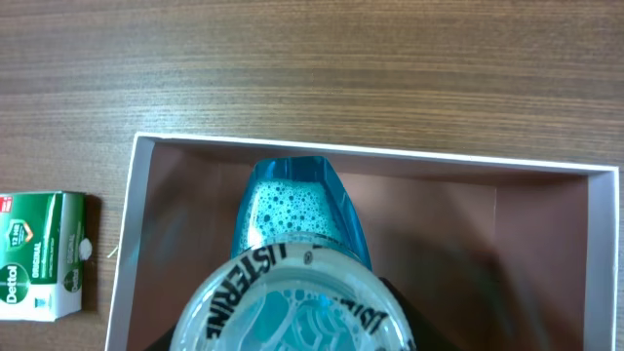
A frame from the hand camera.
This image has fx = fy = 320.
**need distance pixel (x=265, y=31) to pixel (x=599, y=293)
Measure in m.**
Around 0.239 metres, point to point.

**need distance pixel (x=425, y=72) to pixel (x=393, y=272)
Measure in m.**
Around 0.138 metres, point to point.

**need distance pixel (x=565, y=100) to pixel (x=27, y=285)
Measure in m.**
Around 0.378 metres, point to point.

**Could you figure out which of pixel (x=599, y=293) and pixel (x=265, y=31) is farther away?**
That's pixel (x=265, y=31).

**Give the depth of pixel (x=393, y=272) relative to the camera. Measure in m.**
Roughly 0.207 metres.

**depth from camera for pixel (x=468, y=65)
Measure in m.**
It's roughly 0.215 metres from the lens.

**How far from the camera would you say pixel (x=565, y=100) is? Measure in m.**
Roughly 0.204 metres.

